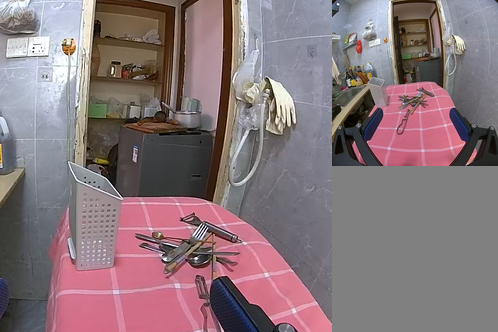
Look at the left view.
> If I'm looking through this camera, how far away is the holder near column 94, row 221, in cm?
approx. 36.1 cm
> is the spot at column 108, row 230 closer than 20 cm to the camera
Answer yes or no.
no
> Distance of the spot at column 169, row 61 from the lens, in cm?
approx. 215.5 cm
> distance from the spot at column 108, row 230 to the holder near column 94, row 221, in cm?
approx. 3.0 cm
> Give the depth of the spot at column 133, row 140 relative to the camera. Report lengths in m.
approx. 1.537 m
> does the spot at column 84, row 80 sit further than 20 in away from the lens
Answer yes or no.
yes
